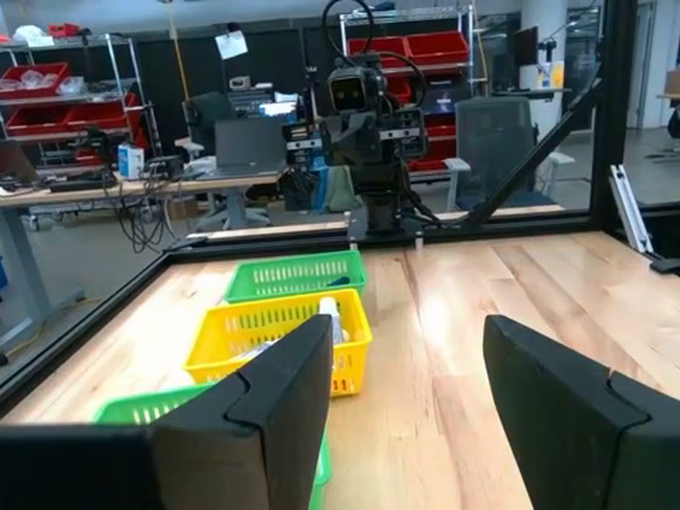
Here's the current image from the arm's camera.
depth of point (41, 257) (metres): 3.82
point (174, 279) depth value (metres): 0.72
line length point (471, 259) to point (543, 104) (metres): 3.31
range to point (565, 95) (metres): 3.40
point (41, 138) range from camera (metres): 3.83
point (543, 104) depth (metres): 3.44
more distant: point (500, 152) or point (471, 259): point (500, 152)
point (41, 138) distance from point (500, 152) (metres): 3.56
